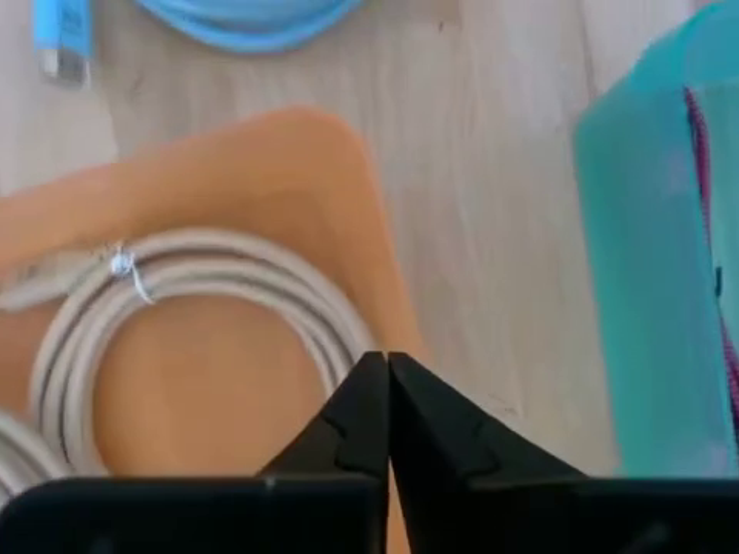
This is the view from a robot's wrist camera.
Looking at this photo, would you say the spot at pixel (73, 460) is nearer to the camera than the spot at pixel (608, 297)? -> yes
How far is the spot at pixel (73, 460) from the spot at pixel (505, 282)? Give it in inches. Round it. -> 7
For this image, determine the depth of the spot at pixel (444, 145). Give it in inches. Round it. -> 8
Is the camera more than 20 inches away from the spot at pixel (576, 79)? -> no
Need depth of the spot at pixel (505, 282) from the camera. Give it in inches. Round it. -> 8
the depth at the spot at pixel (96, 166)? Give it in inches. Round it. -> 7
